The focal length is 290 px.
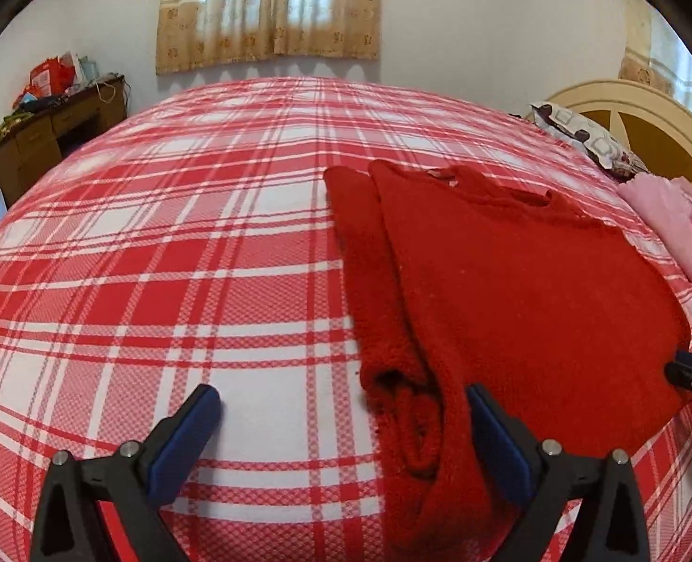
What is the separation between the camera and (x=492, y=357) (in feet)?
0.369

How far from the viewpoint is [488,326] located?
123 mm

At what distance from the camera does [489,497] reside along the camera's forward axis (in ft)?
0.243

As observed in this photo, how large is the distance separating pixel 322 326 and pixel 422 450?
0.240 ft

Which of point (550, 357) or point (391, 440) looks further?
point (550, 357)

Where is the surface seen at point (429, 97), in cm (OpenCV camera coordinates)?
(30.2, -66.3, 85.4)

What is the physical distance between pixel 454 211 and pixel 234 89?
85.4 cm

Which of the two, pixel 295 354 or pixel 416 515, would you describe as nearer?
pixel 416 515

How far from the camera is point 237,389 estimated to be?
0.110m

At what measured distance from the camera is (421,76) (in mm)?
1614

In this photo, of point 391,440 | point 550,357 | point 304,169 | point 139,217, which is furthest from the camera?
point 304,169

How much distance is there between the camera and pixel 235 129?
1.156ft

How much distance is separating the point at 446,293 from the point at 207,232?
0.522 ft

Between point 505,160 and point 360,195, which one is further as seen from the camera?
point 505,160

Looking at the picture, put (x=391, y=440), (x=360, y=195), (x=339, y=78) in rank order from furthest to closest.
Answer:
(x=339, y=78)
(x=360, y=195)
(x=391, y=440)

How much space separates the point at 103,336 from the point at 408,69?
2.175 meters

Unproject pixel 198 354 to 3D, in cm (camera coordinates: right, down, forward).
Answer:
(-6.9, 3.3, 12.0)

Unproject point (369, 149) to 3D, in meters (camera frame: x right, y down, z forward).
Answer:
(0.027, -0.151, 0.308)

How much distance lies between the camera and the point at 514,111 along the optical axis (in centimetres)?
156.8

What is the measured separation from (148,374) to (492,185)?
0.313m

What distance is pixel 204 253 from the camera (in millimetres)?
169

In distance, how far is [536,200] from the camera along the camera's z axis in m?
0.261

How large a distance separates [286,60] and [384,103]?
1.459 m
